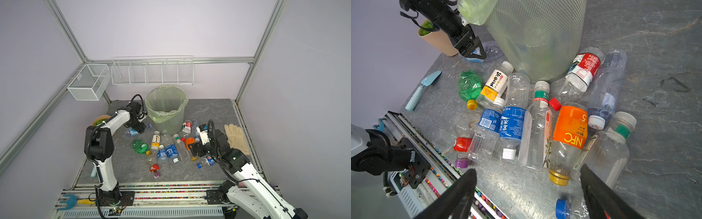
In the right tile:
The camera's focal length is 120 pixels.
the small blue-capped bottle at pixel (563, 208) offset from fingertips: Right 7cm, then down 17cm, then forward 6cm
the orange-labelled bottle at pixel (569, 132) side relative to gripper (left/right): Right
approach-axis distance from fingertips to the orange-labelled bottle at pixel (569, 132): 14cm
